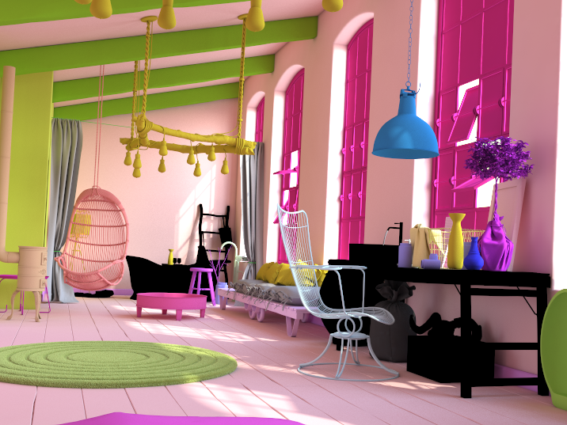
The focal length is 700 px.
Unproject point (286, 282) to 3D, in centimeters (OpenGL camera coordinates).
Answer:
(4, -86, -866)

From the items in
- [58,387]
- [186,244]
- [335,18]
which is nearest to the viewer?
[58,387]

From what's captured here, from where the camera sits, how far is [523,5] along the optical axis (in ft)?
17.1

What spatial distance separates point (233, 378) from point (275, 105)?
731 cm

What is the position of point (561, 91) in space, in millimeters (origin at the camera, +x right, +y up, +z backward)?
(1905, 829, -4762)

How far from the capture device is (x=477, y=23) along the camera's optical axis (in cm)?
618

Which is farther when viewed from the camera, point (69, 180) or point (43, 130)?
point (69, 180)

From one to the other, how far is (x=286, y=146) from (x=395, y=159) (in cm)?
449

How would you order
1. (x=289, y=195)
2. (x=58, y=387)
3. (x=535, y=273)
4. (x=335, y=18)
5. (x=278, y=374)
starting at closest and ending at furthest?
1. (x=58, y=387)
2. (x=535, y=273)
3. (x=278, y=374)
4. (x=335, y=18)
5. (x=289, y=195)

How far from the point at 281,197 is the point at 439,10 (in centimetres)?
511

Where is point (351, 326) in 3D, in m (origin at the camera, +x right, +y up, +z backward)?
(0.65, -1.09, -6.67)

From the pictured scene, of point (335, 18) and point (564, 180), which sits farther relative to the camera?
point (335, 18)

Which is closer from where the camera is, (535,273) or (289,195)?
(535,273)

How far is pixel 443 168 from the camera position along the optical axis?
6563 mm

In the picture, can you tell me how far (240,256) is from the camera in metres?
12.3

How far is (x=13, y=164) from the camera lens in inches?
366

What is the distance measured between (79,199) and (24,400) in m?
5.62

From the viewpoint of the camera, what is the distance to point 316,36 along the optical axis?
9602mm

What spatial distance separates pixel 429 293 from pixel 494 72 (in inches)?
78.2

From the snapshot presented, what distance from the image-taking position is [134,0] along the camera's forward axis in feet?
22.5

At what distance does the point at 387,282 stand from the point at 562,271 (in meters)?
1.63

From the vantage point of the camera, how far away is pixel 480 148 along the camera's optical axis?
476 cm

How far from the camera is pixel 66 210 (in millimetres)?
10717
